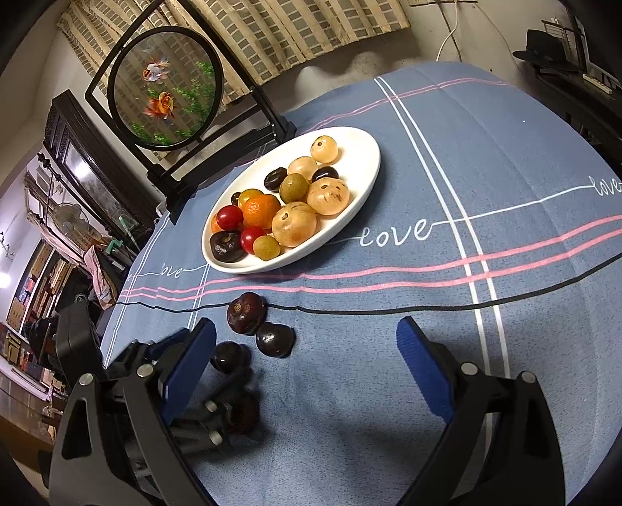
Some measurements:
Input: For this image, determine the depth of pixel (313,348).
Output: Looks like 17.4 centimetres.
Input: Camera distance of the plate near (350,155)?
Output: That's 28.5 centimetres.
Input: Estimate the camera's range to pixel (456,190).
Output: Approximately 17.7 centimetres.
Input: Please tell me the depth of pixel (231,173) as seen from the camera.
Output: 49.1 centimetres.
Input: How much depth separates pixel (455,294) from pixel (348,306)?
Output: About 4.3 centimetres.
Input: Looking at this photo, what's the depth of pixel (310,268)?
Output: 22.5 centimetres, roughly.
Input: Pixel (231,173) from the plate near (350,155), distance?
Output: Straight line: 30.8 centimetres.
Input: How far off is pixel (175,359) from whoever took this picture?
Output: Around 7.5 centimetres.
